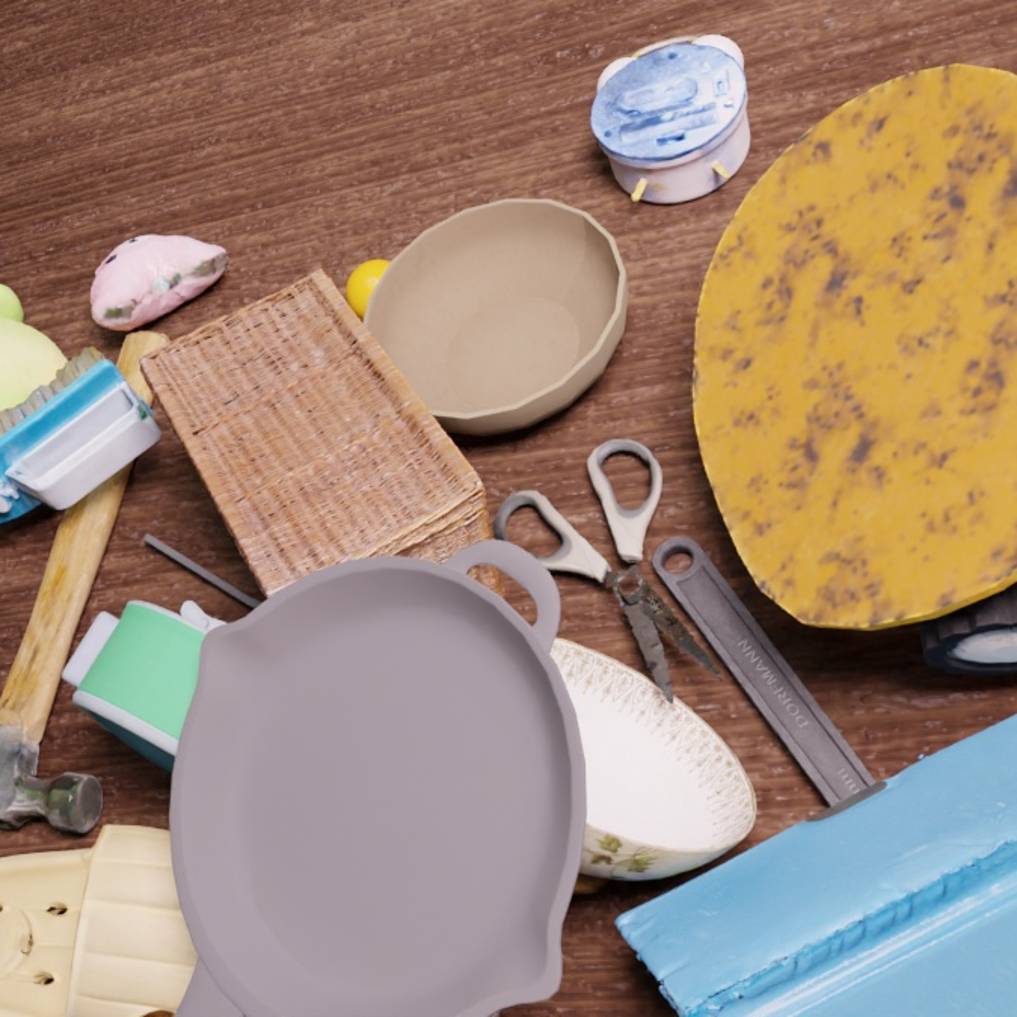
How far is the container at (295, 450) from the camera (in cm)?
73.0
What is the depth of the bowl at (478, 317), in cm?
78.7
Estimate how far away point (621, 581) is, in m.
0.69
